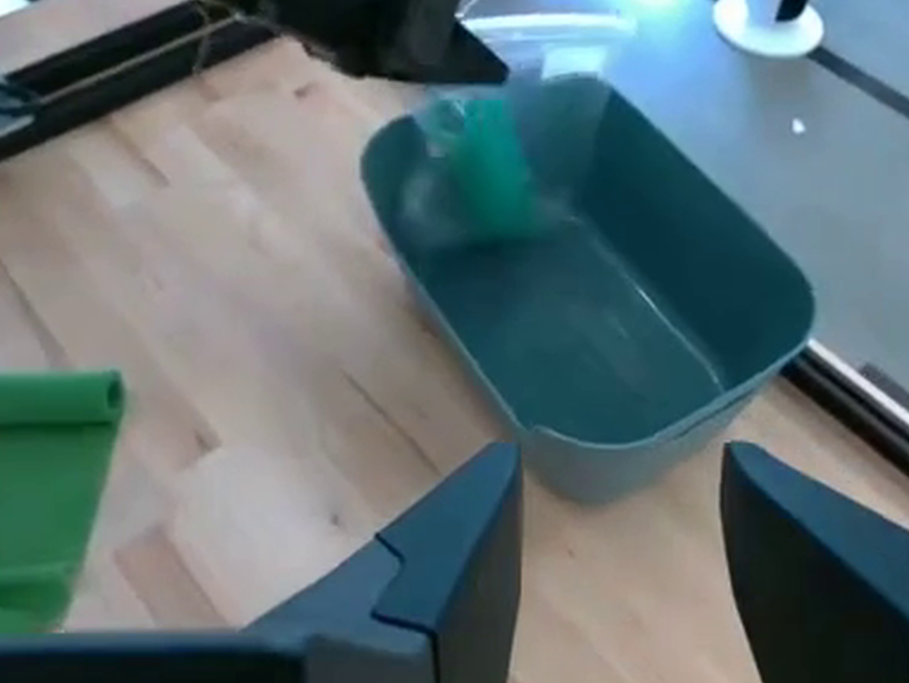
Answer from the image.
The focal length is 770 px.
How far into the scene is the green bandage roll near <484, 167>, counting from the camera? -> 53.0 centimeters.
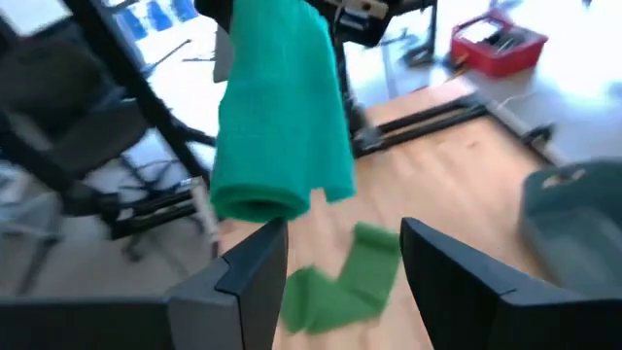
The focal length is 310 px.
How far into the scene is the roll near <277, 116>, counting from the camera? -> 11.2 centimeters.
